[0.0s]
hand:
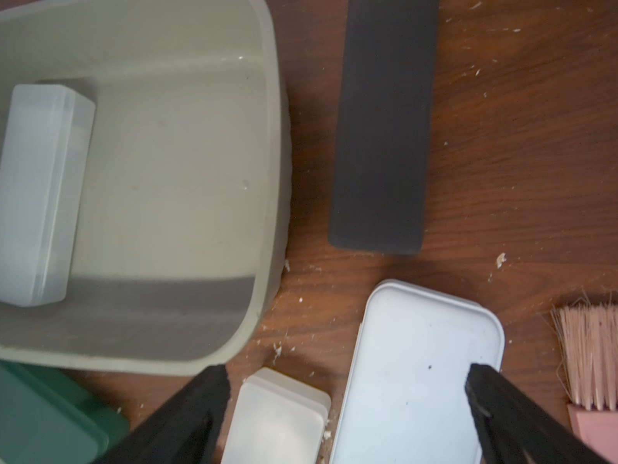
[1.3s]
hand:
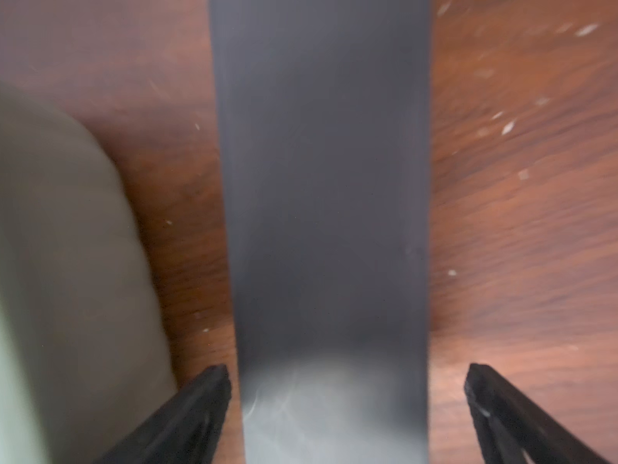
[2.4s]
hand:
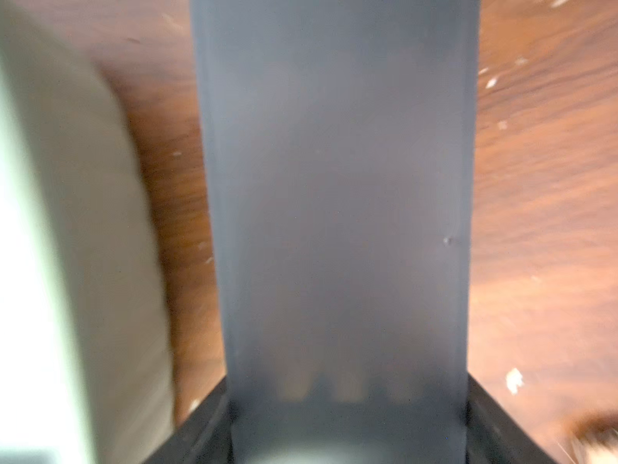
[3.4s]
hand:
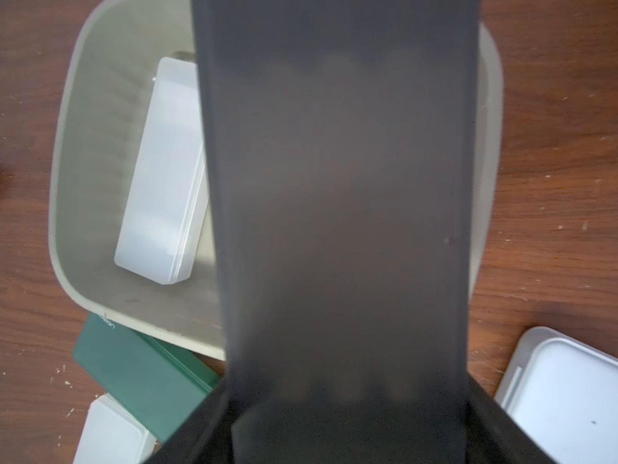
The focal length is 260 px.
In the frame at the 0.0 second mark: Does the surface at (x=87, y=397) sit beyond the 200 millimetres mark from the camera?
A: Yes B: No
A
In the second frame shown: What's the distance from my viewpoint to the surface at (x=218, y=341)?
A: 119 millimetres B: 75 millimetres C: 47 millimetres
A
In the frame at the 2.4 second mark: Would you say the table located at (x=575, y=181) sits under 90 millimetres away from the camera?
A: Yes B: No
B
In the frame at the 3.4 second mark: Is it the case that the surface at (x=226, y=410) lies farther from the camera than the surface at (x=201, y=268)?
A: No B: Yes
A
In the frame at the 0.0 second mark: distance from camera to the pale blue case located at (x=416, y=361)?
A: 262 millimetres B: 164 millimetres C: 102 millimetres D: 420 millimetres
B
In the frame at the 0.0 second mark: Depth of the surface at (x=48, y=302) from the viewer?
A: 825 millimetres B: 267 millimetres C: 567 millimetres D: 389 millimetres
B
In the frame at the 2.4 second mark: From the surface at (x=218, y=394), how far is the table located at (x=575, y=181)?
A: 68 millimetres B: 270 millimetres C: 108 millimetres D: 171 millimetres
D
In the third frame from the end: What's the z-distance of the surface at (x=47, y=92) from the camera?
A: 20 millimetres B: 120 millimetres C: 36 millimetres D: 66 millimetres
B
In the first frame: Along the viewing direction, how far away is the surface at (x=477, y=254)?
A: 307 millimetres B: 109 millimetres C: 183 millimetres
C
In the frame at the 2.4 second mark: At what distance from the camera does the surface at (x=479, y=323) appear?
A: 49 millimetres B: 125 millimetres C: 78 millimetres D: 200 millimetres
B
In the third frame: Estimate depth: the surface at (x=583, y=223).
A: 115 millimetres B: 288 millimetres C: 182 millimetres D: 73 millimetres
A
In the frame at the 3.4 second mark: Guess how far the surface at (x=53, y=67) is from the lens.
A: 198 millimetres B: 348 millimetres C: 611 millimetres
B
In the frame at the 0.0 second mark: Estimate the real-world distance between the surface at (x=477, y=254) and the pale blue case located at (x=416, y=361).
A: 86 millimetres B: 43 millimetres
A
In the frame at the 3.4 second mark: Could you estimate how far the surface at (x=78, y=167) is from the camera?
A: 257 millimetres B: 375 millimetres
A
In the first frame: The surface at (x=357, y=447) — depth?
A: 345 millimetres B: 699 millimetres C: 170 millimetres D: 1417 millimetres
C
